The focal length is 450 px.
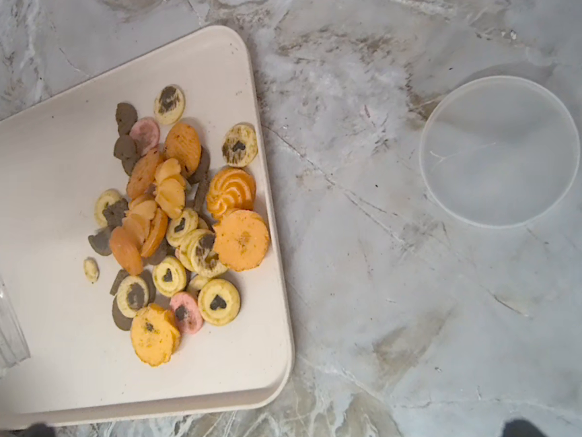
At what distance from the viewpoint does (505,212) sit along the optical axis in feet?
0.88

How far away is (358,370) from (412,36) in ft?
0.68

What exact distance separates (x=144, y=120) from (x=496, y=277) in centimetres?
28.9

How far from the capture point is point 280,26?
340mm

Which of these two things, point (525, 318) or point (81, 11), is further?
point (81, 11)

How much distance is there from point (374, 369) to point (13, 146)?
398 millimetres

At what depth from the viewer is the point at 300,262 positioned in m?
0.32

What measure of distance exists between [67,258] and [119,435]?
0.482 ft

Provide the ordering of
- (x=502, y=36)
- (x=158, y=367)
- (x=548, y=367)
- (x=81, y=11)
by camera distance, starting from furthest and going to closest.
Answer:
(x=81, y=11) > (x=158, y=367) > (x=502, y=36) > (x=548, y=367)

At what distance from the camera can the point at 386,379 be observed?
29.1 cm

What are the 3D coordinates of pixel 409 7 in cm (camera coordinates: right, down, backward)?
(8.1, -13.5, -30.3)

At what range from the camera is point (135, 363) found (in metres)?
0.36

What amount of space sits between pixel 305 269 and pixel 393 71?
0.14 meters

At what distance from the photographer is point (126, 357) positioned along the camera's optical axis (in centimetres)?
36.9

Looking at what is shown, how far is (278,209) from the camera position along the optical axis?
328 mm

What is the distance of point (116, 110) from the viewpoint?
1.297 feet

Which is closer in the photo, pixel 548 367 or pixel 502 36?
pixel 548 367

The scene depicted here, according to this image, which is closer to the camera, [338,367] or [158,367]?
[338,367]

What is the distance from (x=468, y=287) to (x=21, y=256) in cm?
39.3

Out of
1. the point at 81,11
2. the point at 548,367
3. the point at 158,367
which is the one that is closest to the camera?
the point at 548,367

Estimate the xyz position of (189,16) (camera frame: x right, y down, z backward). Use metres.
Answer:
(-0.087, -0.162, -0.376)

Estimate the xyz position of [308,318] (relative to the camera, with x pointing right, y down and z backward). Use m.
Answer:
(0.011, 0.063, -0.313)

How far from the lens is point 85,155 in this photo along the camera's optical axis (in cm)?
40.5
